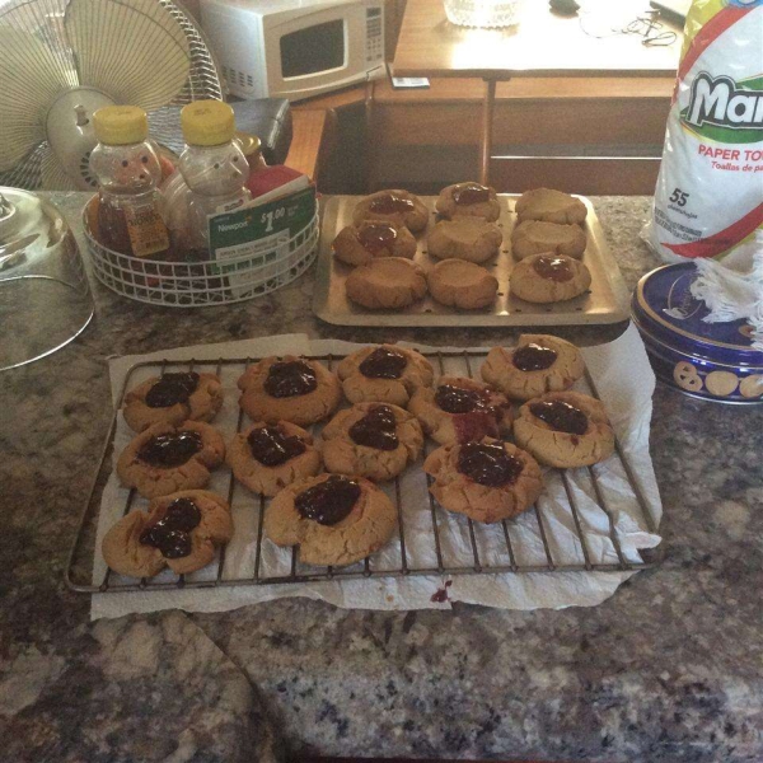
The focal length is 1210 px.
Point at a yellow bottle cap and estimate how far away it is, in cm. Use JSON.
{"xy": [207, 122], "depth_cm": 108.8}
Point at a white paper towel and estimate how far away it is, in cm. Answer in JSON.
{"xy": [454, 537], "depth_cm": 93.9}
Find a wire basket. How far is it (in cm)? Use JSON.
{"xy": [205, 274], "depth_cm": 117.6}
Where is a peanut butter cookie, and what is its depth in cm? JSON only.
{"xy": [331, 519], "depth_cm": 92.2}
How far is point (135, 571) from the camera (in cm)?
90.1
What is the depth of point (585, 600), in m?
0.903
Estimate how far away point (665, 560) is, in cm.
93.7
